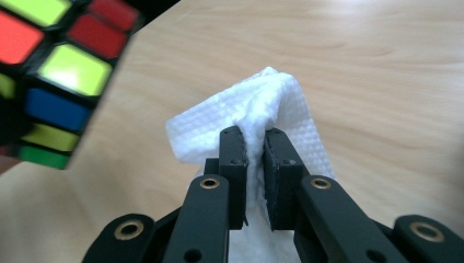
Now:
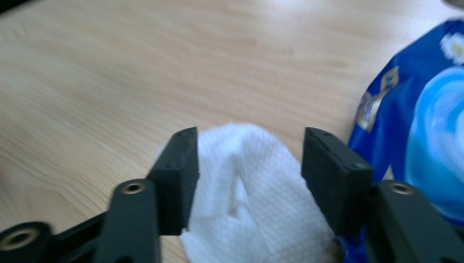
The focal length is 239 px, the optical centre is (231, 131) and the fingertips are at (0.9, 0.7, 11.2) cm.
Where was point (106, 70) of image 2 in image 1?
[198, 85]
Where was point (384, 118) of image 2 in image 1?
out of view
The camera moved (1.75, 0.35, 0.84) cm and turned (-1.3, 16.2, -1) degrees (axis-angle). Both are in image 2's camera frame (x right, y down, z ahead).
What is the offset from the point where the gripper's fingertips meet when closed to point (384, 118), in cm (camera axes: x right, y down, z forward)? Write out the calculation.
Match in image 1: out of view, so can't triangulate
Estimated depth: about 12.0 cm
Right of the camera = (x - centre x) * depth / focal length = (384 - 231) * 12.0 / 239 = 7.7 cm
Down from the camera = (y - centre y) * depth / focal length = (118 - 131) * 12.0 / 239 = -0.7 cm
Offset = (right, down, depth) - fingertips = (7.7, -0.7, 12.0) - (0.9, 0.7, 11.2) = (6.8, -1.4, 0.8) cm
Is that point where the fingertips would close? no
